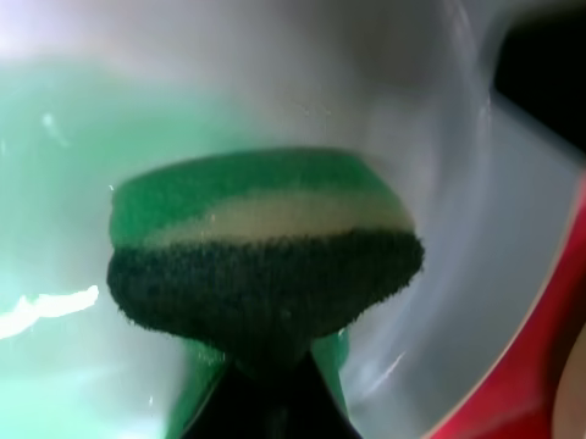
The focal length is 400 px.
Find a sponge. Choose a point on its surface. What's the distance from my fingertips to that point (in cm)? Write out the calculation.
Where the fingertips would meet: pixel (271, 360), depth ≈ 9.5 cm
Sponge: pixel (266, 244), depth ≈ 7.4 cm
Ahead = object depth - fingertip depth = 7.4 - 9.5 = -2.1 cm
Right of the fingertips ≈ -0.1 cm
Down from the fingertips ≈ -2.9 cm
Total distance = sqrt(ahead^2 + right^2 + down^2) = sqrt((-2.1)^2 + (-0.1)^2 + (-2.9)^2) = 3.6 cm
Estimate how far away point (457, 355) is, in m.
0.138
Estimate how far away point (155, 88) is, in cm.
7.3
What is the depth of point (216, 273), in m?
0.074
